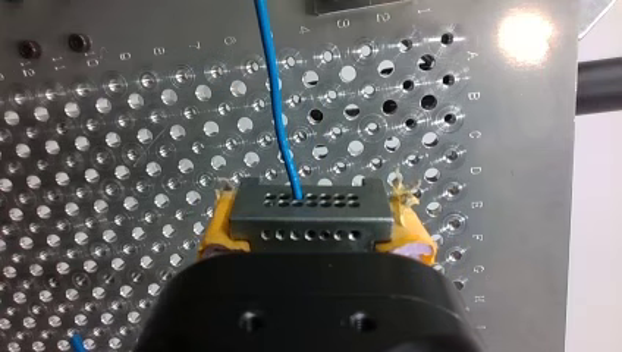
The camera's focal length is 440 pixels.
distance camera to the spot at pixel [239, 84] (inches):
10
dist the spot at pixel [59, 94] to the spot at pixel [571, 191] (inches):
12
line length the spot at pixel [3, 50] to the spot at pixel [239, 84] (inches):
6
